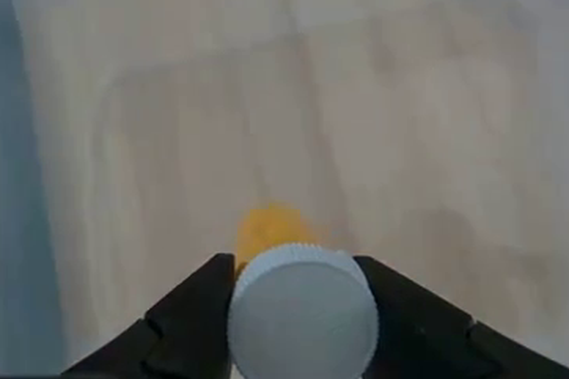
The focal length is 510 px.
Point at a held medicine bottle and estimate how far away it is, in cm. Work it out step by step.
Position in the image: (301, 320)
Edge pixels: (233, 297), (378, 313)
Size in the image = √((378 − 233)² + (313 − 297)²) = 146 px
Actual size ≈ 2.5 cm
Distance from the camera = focal length × actual size ÷ size in the image = 510 × 2.5 ÷ 146 = 8.7 cm
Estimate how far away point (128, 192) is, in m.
0.218
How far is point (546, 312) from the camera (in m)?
0.159
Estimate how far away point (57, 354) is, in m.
0.220
